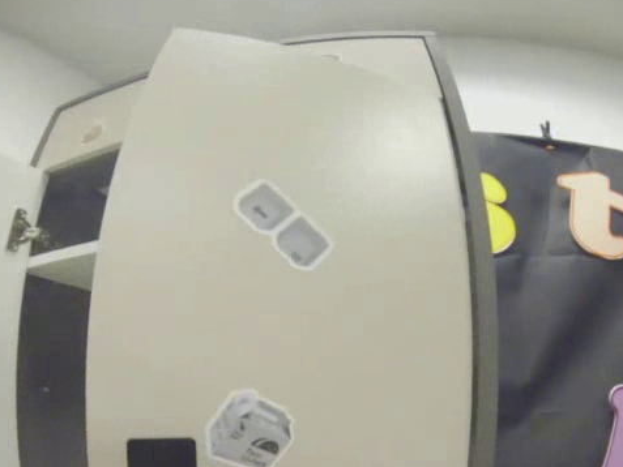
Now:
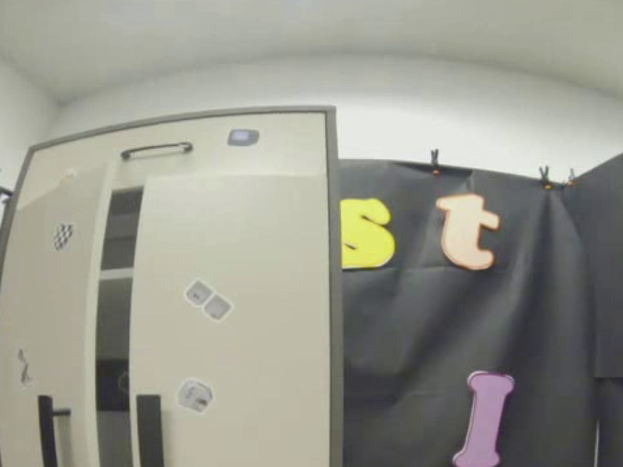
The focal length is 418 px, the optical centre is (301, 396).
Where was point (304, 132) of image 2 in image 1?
[402, 59]
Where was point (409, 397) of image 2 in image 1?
[540, 415]
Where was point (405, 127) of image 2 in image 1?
[506, 105]
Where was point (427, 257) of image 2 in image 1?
[554, 244]
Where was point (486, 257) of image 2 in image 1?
[621, 245]
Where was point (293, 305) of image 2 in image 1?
[415, 271]
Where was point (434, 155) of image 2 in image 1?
[545, 129]
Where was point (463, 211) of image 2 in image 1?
[588, 191]
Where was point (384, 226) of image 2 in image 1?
[501, 205]
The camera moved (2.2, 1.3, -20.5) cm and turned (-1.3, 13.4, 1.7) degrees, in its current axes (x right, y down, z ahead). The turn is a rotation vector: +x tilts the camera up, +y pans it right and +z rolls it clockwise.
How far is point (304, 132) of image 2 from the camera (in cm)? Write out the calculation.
Same point in image 1: (402, 59)
Lens distortion: too large to triangulate
Estimated depth ~ 51.0 cm
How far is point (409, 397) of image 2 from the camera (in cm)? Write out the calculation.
Same point in image 1: (540, 415)
Lens distortion: too large to triangulate
Estimated depth ~ 104.2 cm
